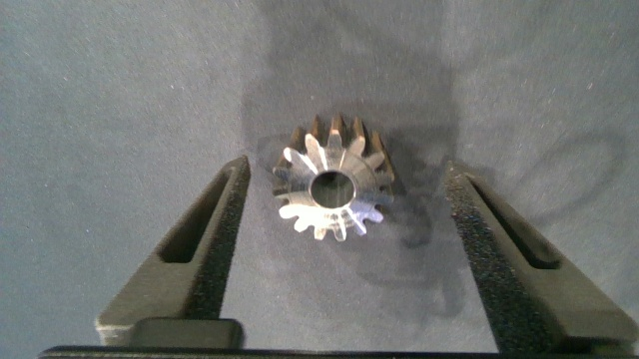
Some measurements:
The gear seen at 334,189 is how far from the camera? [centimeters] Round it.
~12 centimeters.

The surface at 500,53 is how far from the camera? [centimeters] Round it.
~11 centimeters.

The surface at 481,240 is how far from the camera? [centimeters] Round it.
~9 centimeters.

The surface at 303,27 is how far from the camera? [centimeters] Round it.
~11 centimeters.

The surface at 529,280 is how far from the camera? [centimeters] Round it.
~7 centimeters.

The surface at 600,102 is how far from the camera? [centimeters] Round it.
~12 centimeters.

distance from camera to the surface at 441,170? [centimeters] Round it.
~13 centimeters.

